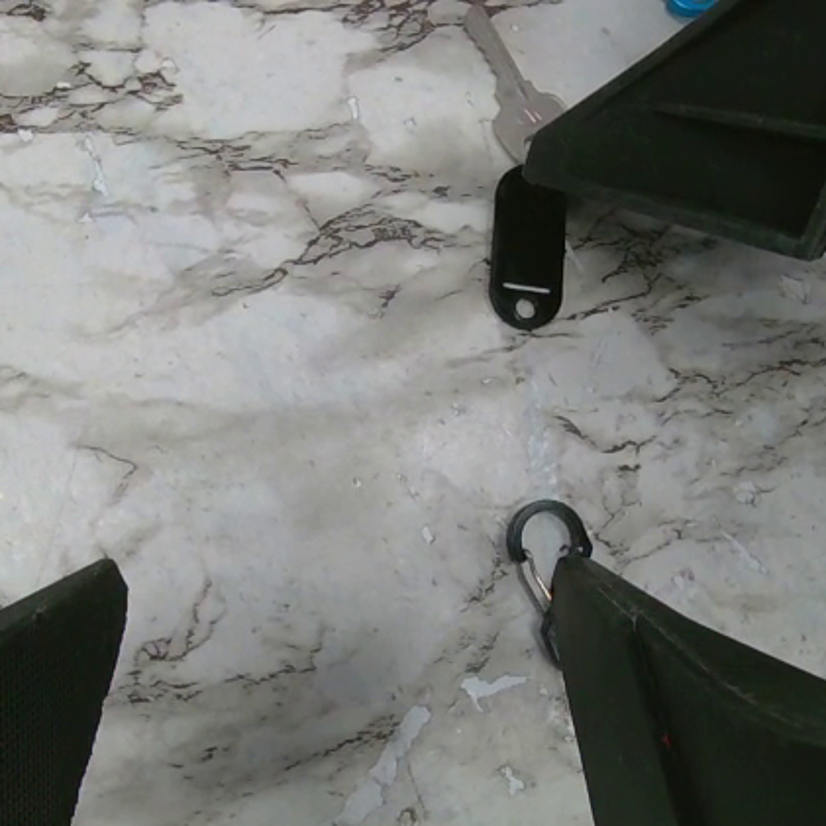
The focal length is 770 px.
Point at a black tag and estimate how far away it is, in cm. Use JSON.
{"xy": [526, 258], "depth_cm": 22.2}
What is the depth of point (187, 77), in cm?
21.2
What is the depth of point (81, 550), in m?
0.193
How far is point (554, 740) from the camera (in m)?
0.210
